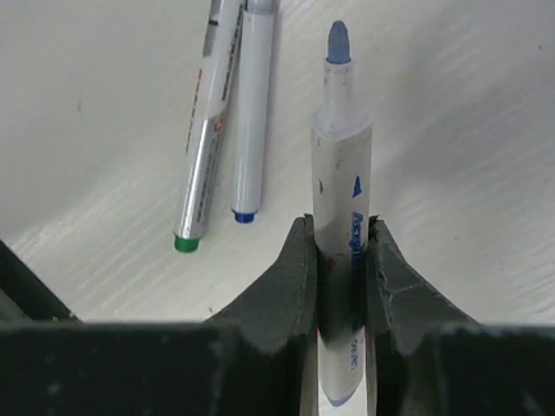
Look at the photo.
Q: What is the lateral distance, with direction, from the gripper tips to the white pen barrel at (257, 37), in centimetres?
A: 3 centimetres to the left
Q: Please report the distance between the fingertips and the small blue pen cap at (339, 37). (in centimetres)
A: Approx. 7 centimetres
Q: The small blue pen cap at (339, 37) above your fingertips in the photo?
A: Yes
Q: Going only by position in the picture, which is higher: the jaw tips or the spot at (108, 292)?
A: The jaw tips
